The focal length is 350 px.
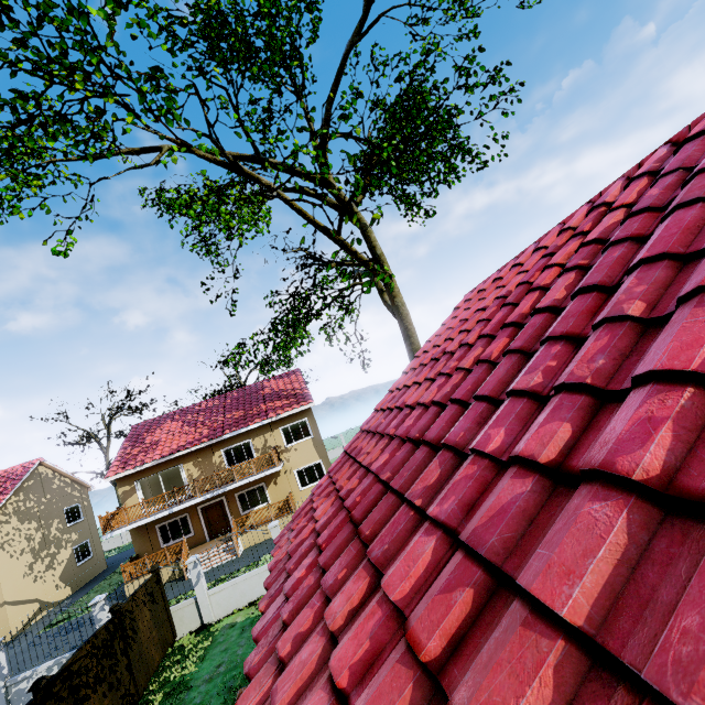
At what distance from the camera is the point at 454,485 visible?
221 centimetres

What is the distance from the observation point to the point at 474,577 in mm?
1563

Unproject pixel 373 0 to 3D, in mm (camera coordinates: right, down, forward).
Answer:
(1120, -18346, 18375)

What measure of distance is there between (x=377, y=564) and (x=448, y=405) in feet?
5.02

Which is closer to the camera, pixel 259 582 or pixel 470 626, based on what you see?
pixel 470 626

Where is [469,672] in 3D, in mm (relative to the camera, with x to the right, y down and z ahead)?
(410, 1119, 1232)

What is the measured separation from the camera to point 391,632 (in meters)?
1.88

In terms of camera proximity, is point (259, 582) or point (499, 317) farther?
point (259, 582)

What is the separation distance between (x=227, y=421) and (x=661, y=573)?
25553 millimetres

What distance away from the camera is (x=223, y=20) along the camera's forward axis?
16297 millimetres

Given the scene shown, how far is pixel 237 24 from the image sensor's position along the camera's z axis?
1416 cm

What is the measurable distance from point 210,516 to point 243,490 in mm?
2503

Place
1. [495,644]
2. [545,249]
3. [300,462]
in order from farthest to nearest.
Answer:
[300,462]
[545,249]
[495,644]

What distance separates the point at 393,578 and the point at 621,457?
55.4 inches

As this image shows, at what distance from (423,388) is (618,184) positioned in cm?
327

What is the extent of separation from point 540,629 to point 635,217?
2994 millimetres

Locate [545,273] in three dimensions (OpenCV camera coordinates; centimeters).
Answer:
(203, -83, 371)

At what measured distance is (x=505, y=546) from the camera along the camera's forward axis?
61.6 inches

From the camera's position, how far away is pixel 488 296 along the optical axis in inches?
212

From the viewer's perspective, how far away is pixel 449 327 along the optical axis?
249 inches

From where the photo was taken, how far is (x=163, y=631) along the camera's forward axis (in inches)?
474

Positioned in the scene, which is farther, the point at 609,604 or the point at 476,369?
the point at 476,369

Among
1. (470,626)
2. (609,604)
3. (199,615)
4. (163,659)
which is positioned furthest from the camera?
(199,615)
